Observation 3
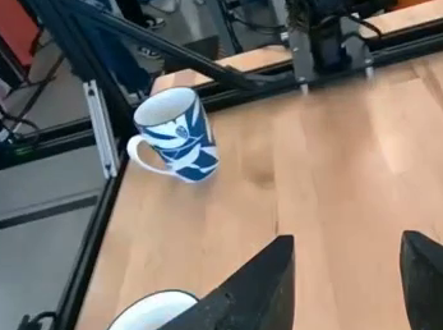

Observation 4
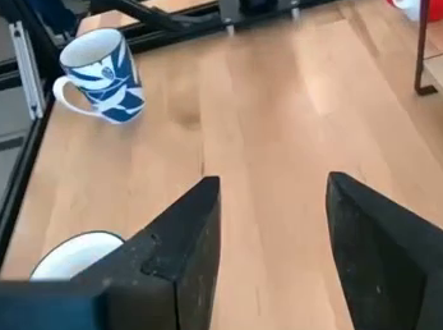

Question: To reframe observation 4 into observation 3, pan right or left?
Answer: Left.

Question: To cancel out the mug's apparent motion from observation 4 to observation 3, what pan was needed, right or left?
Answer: Right.

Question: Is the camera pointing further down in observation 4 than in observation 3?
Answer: Yes.

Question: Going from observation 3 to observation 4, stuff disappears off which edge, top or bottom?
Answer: Top.

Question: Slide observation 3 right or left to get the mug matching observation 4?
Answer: Left.

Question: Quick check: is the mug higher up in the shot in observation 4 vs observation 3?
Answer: Yes.

